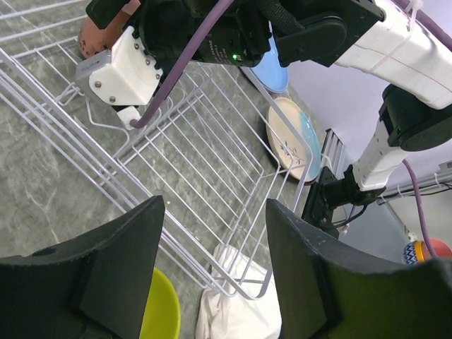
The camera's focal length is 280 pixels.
Question: Along the approach direction, how far is the rack near [203, 155] past the fingertips? Reply in plain English.
Answer: 24.9 centimetres more.

Question: Operator check: the rack near [203, 155] left or right of TCP? Reply in plain English.
Answer: Left, as far as I can tell.

Question: Where along the depth axis is the lime-green bowl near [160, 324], counting from the camera? Reply in plain English.
Answer: Roughly 28.4 centimetres from the viewpoint.

Question: I need to center on the lime-green bowl. Shift left or right? Reply in plain English.
Answer: The answer is left.

